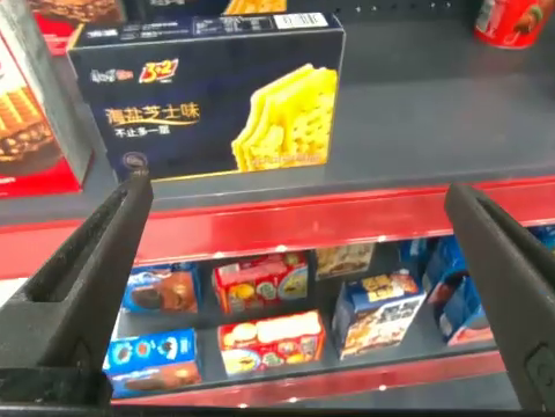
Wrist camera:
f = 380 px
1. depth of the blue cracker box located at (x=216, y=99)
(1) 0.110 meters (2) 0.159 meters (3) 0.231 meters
3
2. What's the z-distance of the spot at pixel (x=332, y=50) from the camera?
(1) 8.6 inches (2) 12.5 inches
1
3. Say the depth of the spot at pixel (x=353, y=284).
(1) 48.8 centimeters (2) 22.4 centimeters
1
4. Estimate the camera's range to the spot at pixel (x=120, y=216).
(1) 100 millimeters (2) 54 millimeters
1
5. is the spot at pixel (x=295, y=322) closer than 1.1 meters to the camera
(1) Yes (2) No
1
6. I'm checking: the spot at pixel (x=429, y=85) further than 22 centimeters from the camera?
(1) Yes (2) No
1
